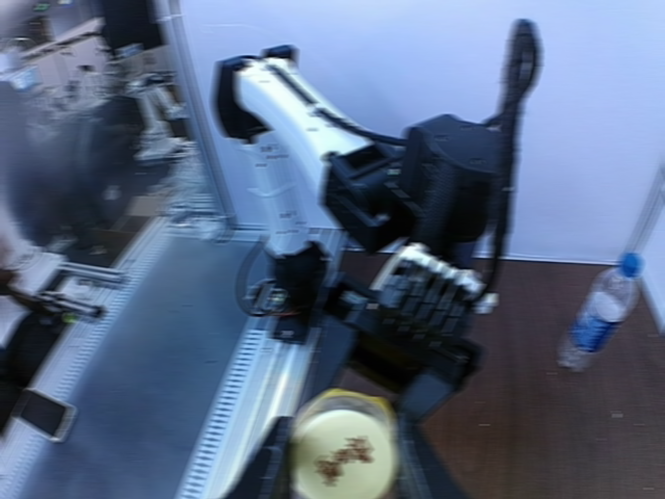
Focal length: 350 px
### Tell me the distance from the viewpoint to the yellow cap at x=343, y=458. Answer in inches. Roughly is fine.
~3 inches.

